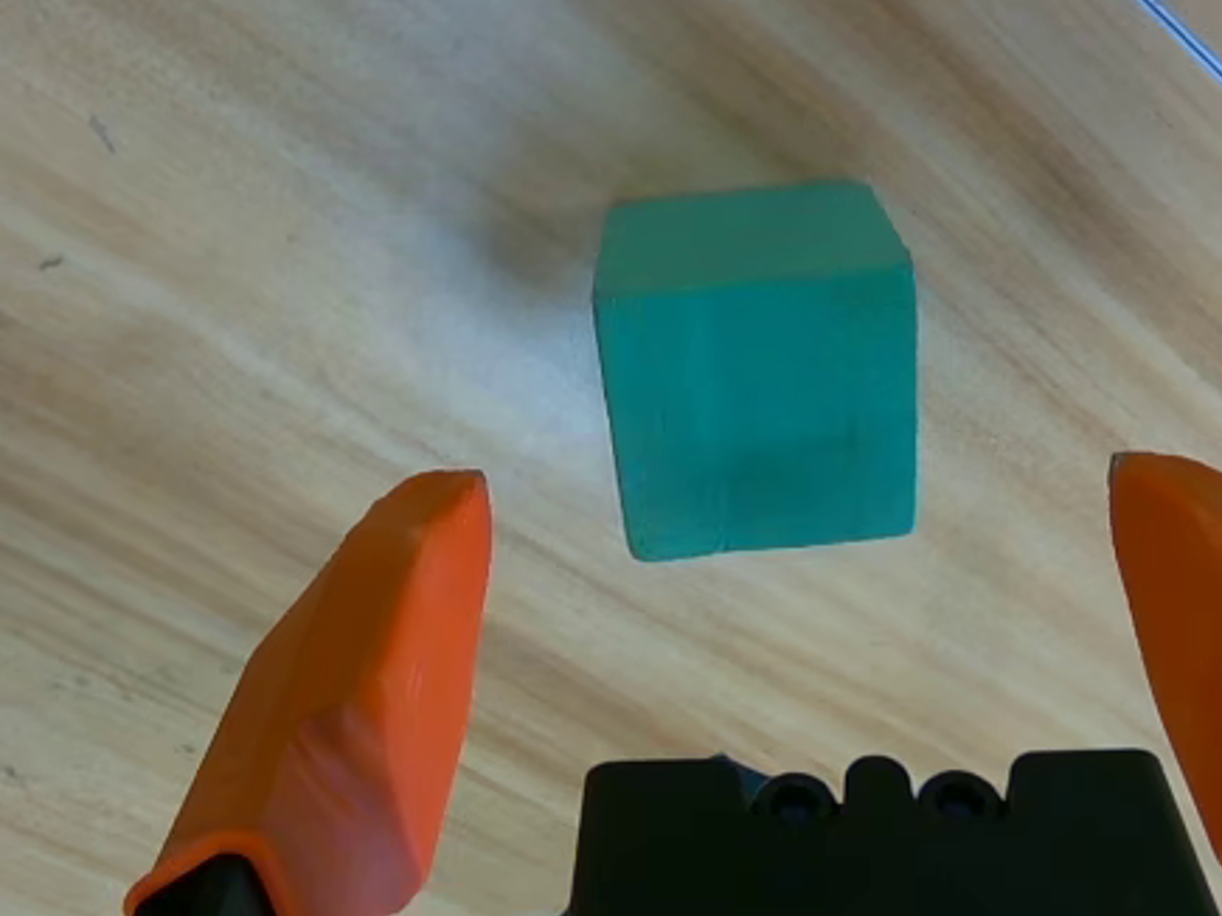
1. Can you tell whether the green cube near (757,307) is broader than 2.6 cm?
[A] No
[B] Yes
B
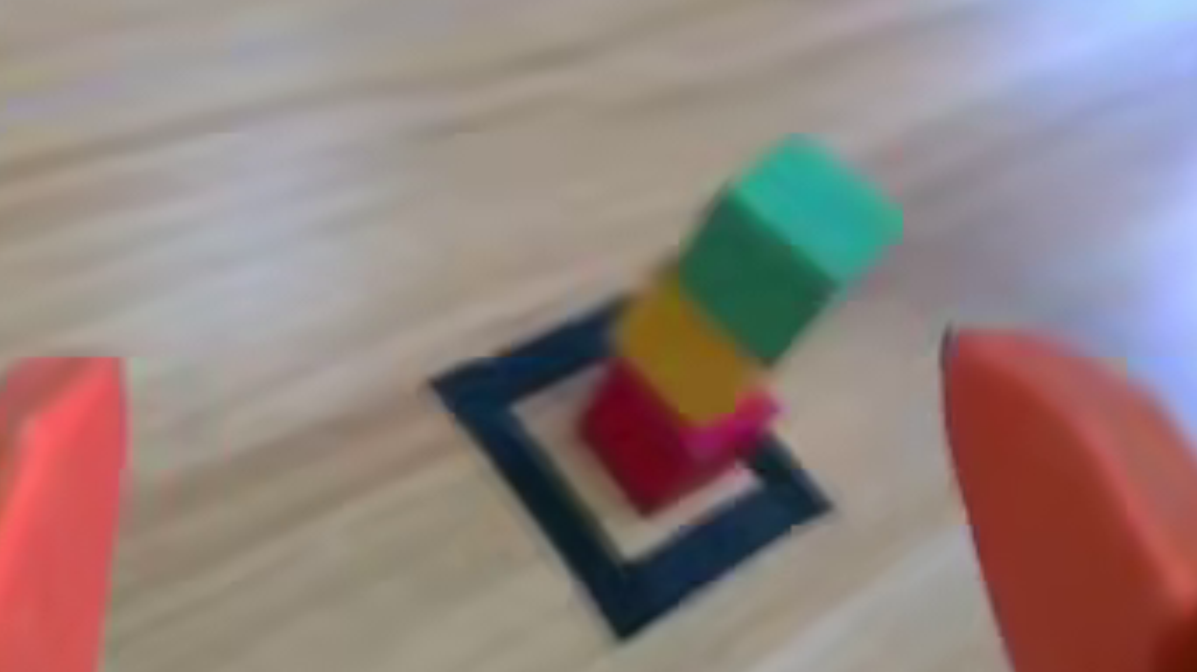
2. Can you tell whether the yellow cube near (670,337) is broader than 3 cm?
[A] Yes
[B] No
A
